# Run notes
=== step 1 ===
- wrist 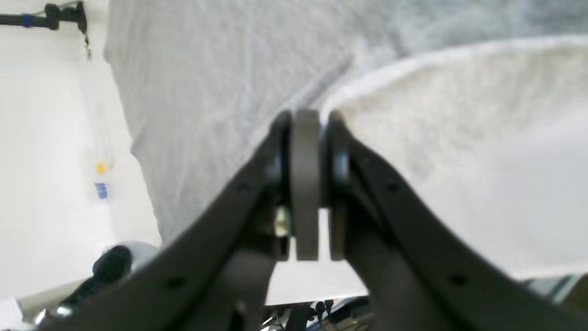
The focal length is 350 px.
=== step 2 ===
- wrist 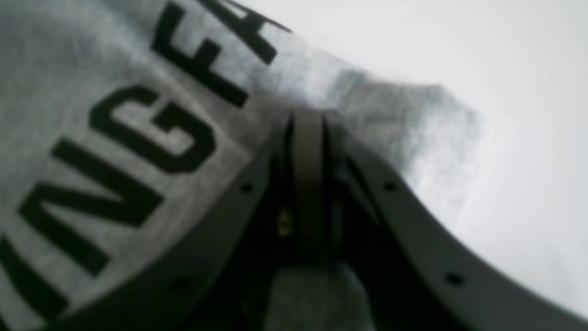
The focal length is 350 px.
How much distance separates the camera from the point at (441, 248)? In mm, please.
64 mm
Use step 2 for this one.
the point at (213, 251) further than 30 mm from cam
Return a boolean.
true
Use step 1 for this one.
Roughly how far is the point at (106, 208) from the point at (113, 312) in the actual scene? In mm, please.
1194 mm
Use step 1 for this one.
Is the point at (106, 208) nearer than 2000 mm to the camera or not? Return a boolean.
true
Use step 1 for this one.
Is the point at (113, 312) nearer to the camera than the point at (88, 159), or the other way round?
the point at (113, 312)
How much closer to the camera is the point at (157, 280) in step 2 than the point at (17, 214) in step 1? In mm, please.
957 mm
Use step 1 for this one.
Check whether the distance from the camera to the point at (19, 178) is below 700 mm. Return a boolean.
false
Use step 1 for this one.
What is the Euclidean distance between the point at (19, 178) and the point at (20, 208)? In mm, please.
83 mm
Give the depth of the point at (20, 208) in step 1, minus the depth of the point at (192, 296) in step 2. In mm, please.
963 mm
